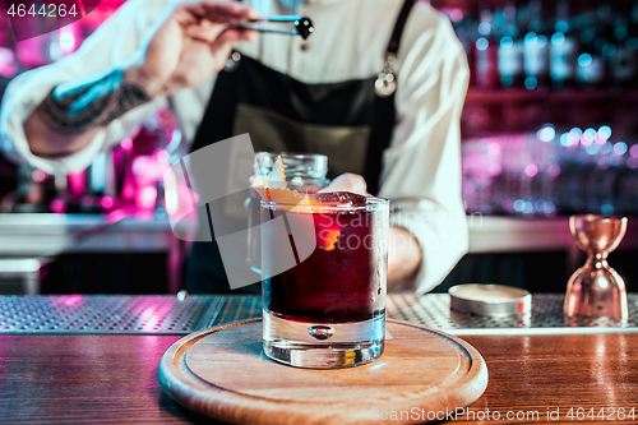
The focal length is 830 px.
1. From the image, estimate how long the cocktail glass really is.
11.4 centimeters
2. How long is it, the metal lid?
7.0 centimeters
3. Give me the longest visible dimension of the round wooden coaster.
19.9 centimeters
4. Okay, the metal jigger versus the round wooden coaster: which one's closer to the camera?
the round wooden coaster
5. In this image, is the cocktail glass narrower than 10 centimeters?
yes
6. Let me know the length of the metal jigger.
8.3 centimeters
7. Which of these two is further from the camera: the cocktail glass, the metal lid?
the metal lid
